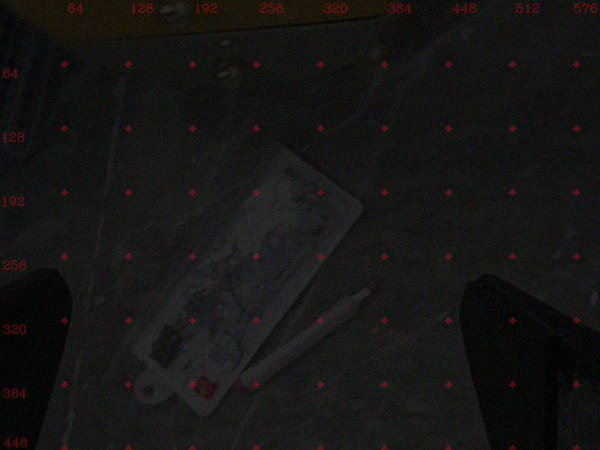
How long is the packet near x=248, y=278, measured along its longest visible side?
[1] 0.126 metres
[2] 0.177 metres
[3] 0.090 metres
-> 2
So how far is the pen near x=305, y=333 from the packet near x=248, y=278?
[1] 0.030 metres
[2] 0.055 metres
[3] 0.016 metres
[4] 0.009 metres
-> 2
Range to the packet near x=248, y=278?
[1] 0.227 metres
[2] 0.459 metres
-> 2
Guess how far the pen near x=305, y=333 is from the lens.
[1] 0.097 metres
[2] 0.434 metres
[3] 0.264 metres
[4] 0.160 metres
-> 2
